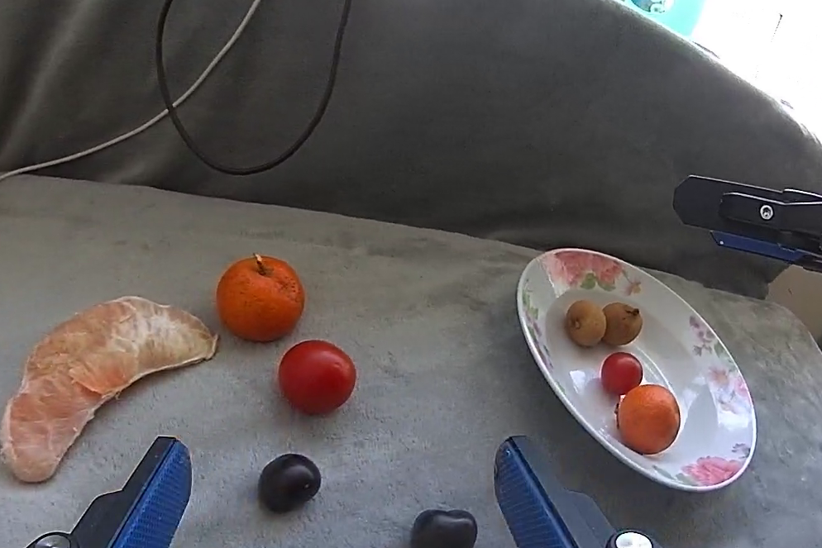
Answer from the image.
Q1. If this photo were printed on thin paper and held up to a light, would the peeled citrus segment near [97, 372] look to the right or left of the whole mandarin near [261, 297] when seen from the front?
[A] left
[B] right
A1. [A]

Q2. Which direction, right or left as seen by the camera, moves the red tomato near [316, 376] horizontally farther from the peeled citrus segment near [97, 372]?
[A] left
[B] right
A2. [B]

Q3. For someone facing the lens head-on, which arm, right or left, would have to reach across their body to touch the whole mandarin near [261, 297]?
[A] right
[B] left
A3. [B]

